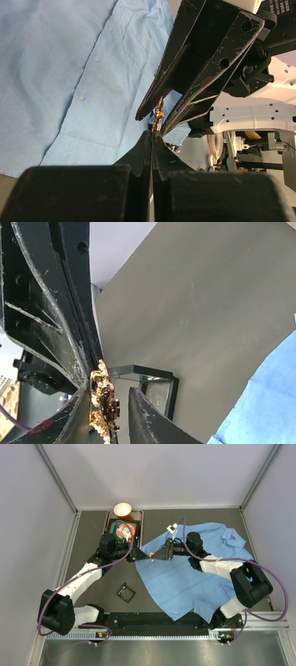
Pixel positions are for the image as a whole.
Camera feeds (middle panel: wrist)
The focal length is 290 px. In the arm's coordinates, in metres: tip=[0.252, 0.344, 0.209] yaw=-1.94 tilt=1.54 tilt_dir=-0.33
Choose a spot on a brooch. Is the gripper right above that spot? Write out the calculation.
Brooch: at (104, 409)
Spot straight below the gripper: (109, 393)
Error right in the picture ≈ 0.005 m
Error up in the picture ≈ -0.014 m
Picture right, in the arm's axes = (cos(yaw), sin(yaw)) = (cos(-1.94), sin(-1.94)) = (-0.361, -0.933)
Picture up, in the arm's axes = (-sin(yaw), cos(yaw)) = (0.933, -0.361)
Move = error right * picture right + error up * picture up = 0.005 * (-0.361, -0.933) + (-0.014) * (0.933, -0.361) = (-0.015, 0.000) m
New position = tip + move = (0.252, 0.344) + (-0.015, 0.000) = (0.237, 0.344) m
Distance to move = sqrt((-0.015)^2 + 0.000^2) = 0.015 m
Lined up (within 0.02 m)? 0.015 < 0.02, so yes
